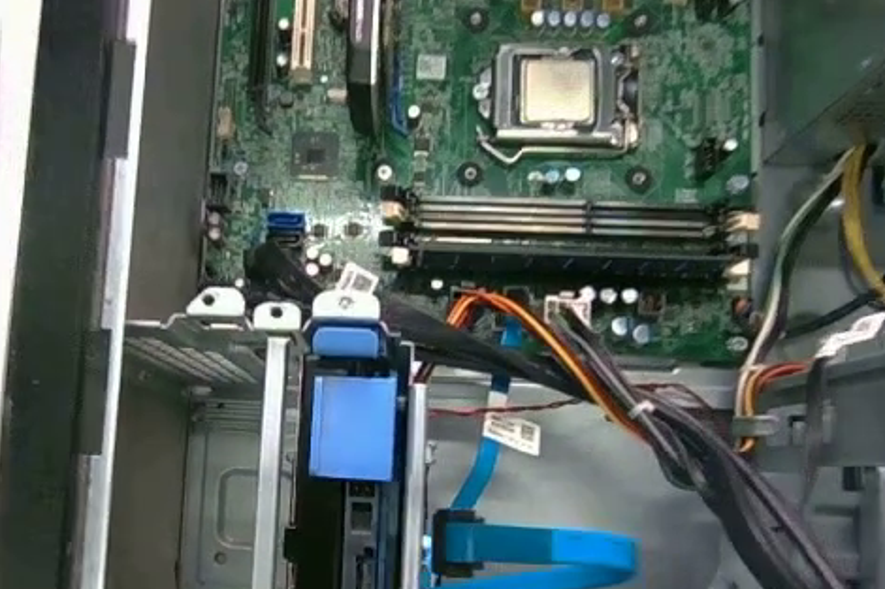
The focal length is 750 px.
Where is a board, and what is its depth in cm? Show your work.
Location: (693, 61)
Edge pixels: (217, 113), (750, 113)
Apparent size = 750 - 217 = 533 px
Physical size ≈ 24.4 cm
Depth = focal length * physical size / apparent size = 750 * 24.4 / 533 = 34.3 cm
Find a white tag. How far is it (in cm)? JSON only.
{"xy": [514, 433], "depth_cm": 28.9}
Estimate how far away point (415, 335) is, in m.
0.270
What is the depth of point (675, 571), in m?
0.335
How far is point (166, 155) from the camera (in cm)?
28.4
